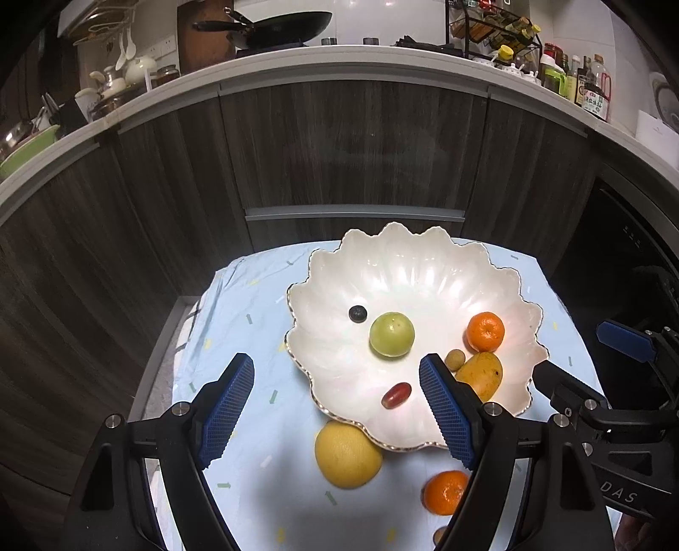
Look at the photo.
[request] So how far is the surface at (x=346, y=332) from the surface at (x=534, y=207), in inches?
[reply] 26 inches
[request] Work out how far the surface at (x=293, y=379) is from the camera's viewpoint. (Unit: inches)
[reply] 10 inches
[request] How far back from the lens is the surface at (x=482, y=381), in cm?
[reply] 21 centimeters
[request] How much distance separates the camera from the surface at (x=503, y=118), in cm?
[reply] 41 centimeters
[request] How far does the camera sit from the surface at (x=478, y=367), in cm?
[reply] 22 centimeters
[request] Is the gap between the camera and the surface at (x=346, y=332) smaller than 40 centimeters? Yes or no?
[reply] yes
